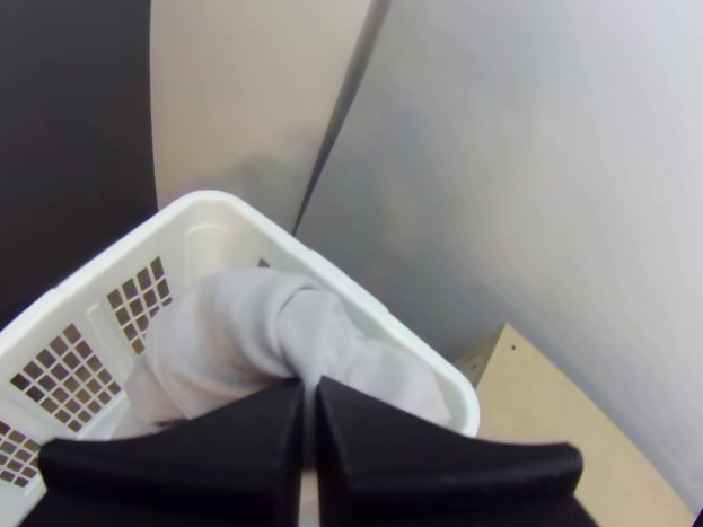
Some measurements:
1. Using depth, how far is the spot at [178, 194] from the spot at [246, 228]? Answer in millimetres. Reply in plain English.
776 mm
2. What's the straight distance from the spot at [37, 400] over to the spot at [159, 193]? Answer in millimetres. Reply in plain English.
That's roughly 978 mm.
3. Give an estimate of the distance between the spot at [90, 421] and the spot at [51, 261]. Answer in millimetres. Reply in plain English.
The distance is about 698 mm.
